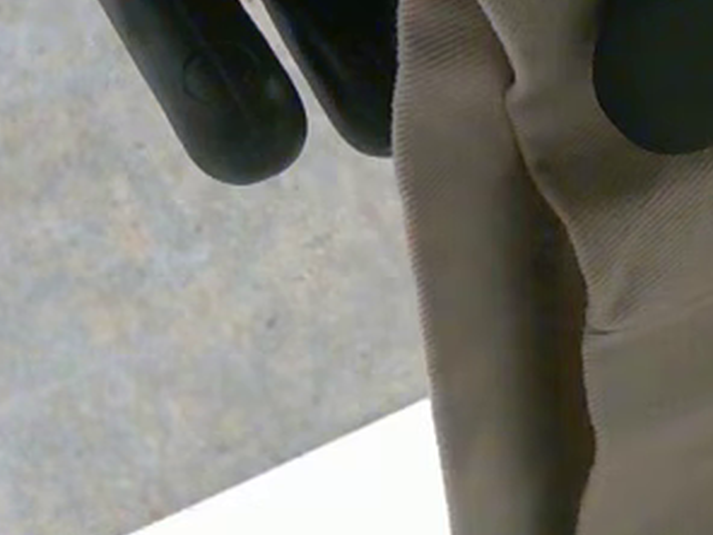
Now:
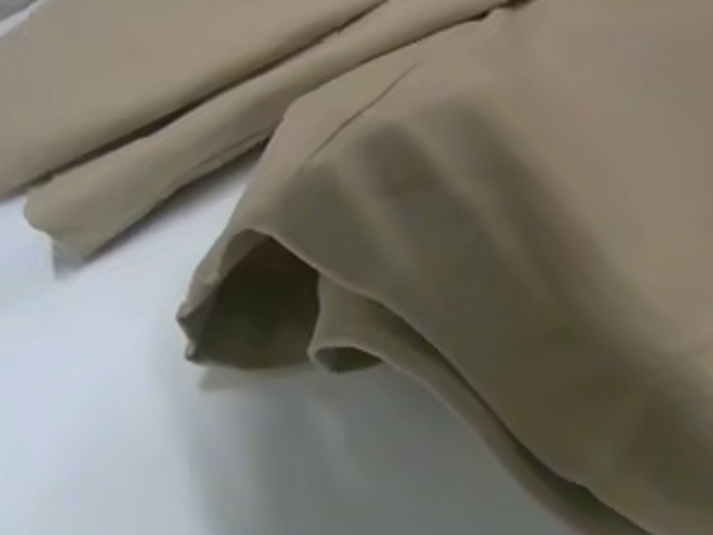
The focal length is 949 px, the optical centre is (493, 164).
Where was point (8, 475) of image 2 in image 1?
out of view
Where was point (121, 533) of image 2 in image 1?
out of view
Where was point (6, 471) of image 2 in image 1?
out of view
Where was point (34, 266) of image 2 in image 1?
out of view
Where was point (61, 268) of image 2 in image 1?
out of view
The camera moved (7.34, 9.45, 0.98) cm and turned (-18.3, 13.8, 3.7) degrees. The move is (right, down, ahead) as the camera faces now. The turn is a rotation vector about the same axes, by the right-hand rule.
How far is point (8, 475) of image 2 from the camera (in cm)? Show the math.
Same point in image 1: out of view, so can't triangulate
Depth: about 23.5 cm
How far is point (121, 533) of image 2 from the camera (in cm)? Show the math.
Same point in image 1: out of view, so can't triangulate
Depth: about 20.5 cm
